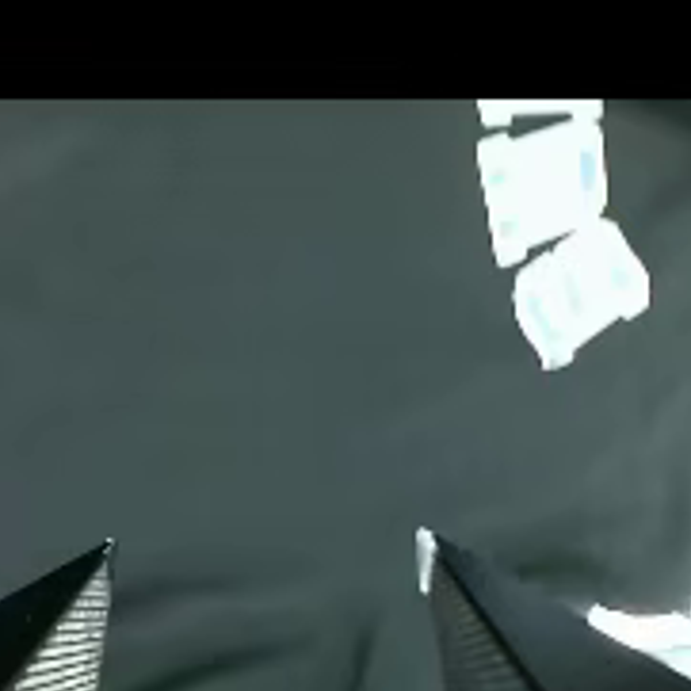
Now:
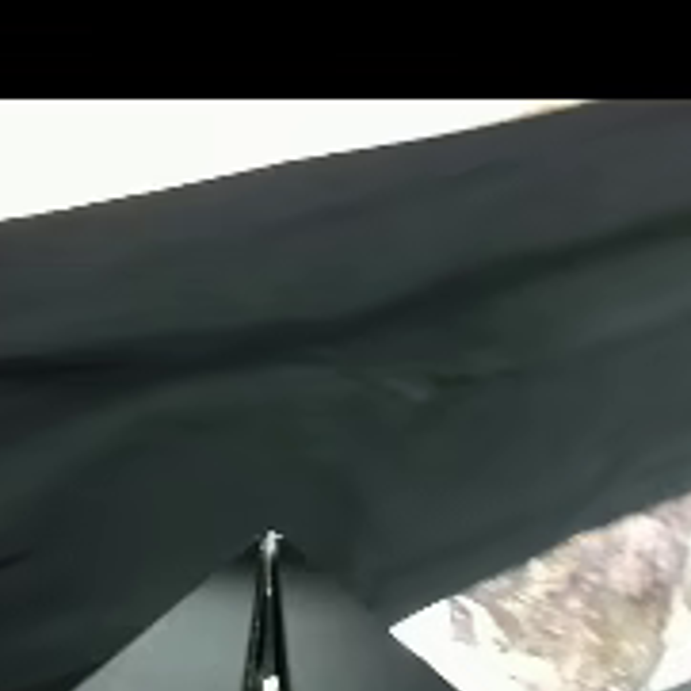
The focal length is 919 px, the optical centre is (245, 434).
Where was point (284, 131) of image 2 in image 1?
out of view
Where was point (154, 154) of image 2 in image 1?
out of view
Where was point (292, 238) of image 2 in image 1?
out of view
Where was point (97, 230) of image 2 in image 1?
out of view
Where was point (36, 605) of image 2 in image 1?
on the gripper
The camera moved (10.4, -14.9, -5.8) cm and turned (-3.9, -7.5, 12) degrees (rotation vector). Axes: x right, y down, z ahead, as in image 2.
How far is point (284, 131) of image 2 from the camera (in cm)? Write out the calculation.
Match in image 1: out of view, so can't triangulate
Estimated depth ~ 28.6 cm
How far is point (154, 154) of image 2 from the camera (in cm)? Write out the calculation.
Match in image 1: out of view, so can't triangulate
Estimated depth ~ 27.5 cm
